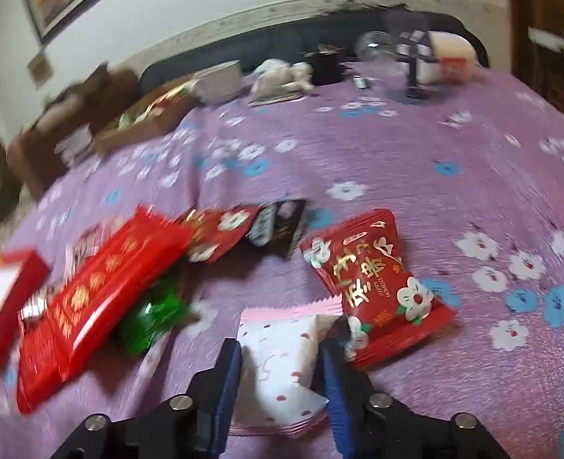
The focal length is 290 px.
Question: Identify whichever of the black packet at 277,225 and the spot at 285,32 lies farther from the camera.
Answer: the spot at 285,32

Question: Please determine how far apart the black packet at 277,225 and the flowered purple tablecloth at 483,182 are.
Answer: 16.1 cm

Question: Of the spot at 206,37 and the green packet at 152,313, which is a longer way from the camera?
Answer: the spot at 206,37

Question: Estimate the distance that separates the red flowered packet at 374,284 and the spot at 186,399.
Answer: 8.7 cm

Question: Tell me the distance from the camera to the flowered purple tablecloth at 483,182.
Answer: 18.3 cm

